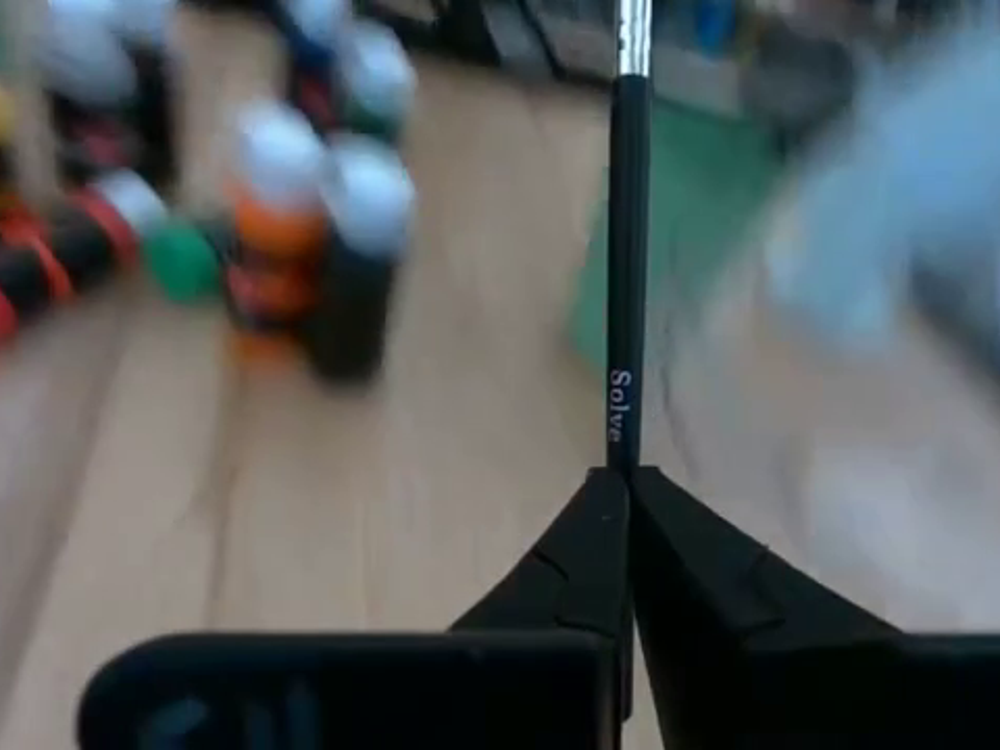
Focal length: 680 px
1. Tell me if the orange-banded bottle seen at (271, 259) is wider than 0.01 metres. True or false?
true
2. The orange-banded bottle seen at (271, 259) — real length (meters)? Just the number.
0.102
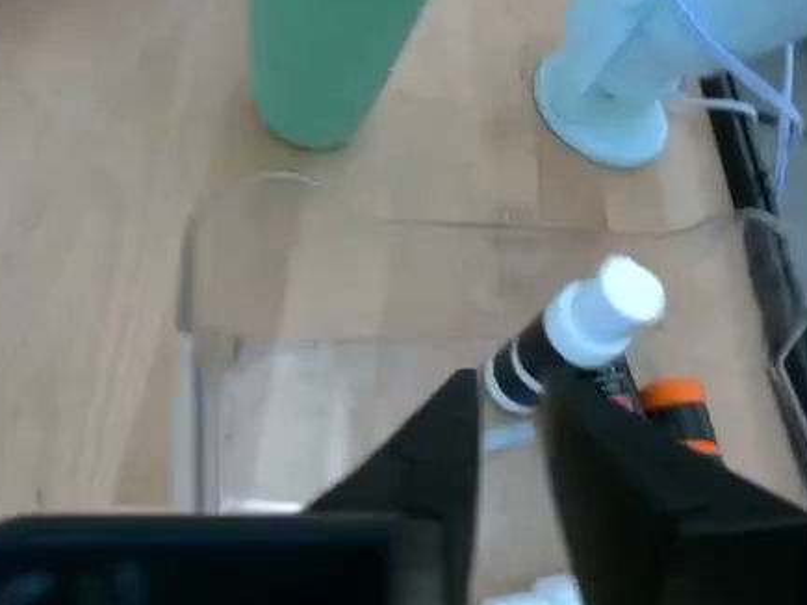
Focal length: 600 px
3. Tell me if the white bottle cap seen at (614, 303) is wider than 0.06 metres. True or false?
false
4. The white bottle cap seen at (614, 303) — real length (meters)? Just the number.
0.044
